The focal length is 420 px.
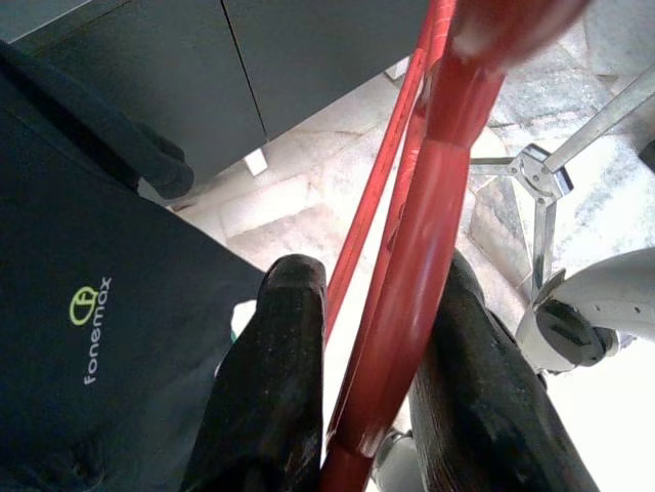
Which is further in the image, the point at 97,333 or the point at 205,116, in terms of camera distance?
the point at 205,116

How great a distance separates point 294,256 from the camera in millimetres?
93

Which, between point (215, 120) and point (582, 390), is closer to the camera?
point (215, 120)

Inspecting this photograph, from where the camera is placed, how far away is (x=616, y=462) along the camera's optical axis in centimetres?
75.3

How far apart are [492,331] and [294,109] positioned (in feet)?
2.076

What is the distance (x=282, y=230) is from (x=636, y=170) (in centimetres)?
77.7

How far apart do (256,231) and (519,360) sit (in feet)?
2.775

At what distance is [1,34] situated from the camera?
1.117ft

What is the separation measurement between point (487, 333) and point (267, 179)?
883 millimetres

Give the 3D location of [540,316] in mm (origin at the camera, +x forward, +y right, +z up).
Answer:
(452, 225, -75)

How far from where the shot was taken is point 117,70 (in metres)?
0.408

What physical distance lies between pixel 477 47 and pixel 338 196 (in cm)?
85.4

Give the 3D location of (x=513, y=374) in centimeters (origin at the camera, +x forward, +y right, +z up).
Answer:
(6.0, 2.6, -1.8)

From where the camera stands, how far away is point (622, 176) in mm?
904

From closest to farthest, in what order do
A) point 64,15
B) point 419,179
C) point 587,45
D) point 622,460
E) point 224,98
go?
point 419,179 < point 64,15 < point 224,98 < point 622,460 < point 587,45

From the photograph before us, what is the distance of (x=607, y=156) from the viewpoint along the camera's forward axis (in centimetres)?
91.7

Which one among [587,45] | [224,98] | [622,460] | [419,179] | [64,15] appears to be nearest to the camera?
[419,179]

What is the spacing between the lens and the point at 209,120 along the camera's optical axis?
1.809 ft

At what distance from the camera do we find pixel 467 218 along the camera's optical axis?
88.1 cm

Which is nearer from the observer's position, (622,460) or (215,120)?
(215,120)

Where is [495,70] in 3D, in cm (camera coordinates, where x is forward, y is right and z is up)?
(5.6, 2.2, 2.4)

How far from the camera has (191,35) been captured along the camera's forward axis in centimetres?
42.9
